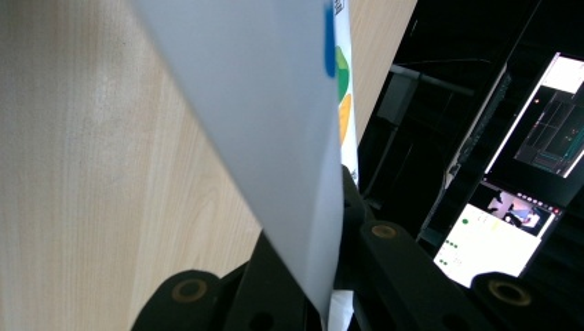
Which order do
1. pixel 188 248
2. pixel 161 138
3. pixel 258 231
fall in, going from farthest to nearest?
pixel 258 231
pixel 188 248
pixel 161 138

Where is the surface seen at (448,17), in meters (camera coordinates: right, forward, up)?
(0.758, 1.437, 0.714)

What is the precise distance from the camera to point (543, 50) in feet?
4.33

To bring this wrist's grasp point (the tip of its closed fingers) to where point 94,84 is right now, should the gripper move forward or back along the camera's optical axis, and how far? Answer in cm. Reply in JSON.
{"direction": "forward", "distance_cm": 5.0}

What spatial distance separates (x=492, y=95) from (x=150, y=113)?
1.41 metres

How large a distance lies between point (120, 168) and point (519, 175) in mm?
1728

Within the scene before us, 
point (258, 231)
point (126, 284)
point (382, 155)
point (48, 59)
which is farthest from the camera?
point (382, 155)

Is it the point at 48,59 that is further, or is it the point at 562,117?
the point at 562,117

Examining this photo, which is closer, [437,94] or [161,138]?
[161,138]

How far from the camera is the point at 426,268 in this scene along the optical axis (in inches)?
2.41

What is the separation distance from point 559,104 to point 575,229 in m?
0.61

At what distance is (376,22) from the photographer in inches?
15.40

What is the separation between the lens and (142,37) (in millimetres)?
172

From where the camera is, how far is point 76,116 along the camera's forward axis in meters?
0.16

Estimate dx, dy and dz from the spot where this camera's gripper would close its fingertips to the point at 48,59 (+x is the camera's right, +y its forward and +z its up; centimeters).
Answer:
(-12.5, 3.0, 5.7)

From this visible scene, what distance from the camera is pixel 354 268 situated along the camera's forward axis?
8.0cm

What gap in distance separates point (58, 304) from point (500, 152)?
1.74 m

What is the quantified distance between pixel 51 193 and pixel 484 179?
1.70 metres

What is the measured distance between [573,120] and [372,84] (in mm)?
1409

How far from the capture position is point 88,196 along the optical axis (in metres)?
0.19

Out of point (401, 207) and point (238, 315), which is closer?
point (238, 315)

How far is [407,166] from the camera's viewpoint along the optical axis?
122.7 cm

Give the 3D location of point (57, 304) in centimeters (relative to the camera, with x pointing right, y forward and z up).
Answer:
(-16.2, 20.6, -9.6)

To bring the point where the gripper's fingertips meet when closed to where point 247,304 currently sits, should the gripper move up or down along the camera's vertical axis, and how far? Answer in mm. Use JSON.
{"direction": "down", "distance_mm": 19}

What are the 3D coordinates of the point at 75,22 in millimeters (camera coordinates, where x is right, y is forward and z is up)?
(-105, 144, 69)

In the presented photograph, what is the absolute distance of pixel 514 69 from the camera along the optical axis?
1.37 meters

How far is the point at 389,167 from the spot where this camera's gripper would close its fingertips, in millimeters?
1314
